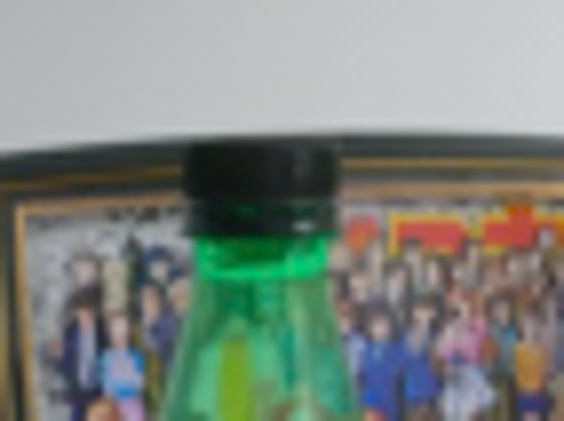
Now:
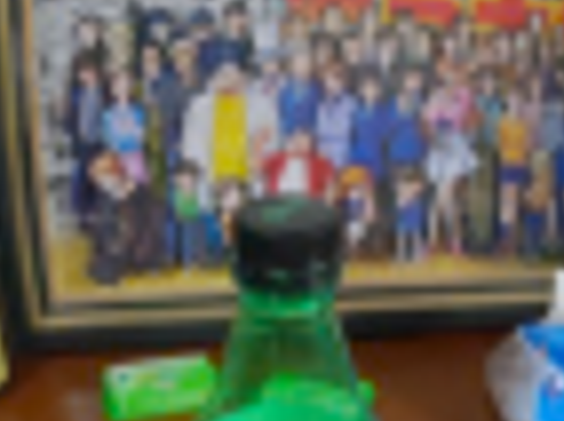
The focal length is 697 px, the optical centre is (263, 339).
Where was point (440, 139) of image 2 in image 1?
[456, 373]
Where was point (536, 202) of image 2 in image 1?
out of view
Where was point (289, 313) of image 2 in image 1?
moved
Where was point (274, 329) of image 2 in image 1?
moved
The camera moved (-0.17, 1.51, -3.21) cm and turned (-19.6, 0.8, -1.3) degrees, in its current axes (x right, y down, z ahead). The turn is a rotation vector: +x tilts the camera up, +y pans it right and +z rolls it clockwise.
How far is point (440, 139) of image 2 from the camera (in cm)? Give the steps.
Match in image 1: (456, 373)
Lens distortion: too large to triangulate
Depth by eye: about 54.1 cm
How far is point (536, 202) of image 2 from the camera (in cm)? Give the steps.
Match in image 1: out of view, so can't triangulate
Depth by eye: about 56.9 cm
